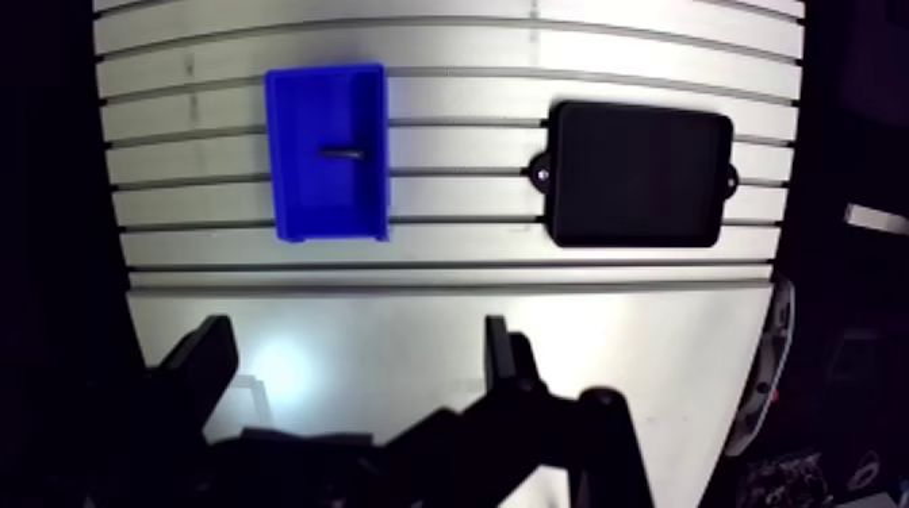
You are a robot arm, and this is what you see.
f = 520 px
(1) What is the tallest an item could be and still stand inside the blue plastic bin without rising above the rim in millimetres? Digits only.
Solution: 70
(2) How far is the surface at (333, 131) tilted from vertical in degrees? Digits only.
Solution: 88
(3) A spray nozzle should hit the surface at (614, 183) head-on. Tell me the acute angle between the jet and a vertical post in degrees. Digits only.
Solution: 2
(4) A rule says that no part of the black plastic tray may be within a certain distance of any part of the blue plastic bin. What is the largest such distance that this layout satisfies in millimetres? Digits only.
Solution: 155
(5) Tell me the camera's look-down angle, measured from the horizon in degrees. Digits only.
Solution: 71
